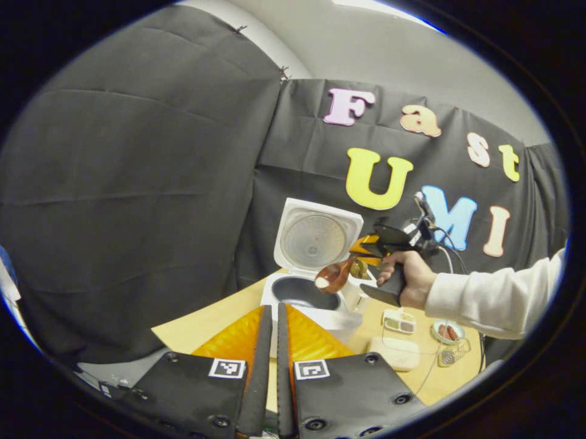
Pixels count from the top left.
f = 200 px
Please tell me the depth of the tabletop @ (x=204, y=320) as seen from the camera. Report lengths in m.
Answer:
0.478 meters.
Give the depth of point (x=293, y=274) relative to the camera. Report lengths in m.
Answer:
0.629 meters.
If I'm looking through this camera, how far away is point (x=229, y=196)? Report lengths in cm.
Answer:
100.6 centimeters.
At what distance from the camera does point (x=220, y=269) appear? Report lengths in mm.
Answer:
1068 millimeters.
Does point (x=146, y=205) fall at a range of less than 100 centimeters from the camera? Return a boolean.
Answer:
True
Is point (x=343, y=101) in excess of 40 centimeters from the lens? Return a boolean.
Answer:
True
